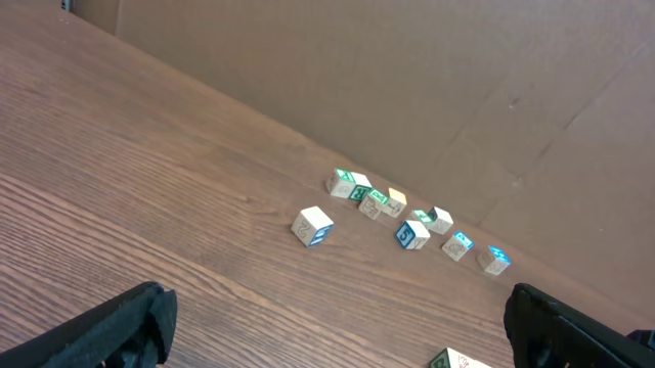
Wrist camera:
- Does reaching the white cube seen at (312, 224) mean moving the hand left or right?
- Left.
- Along the viewing direction, how far away is the white cube seen at (312, 224)?
- 361mm.
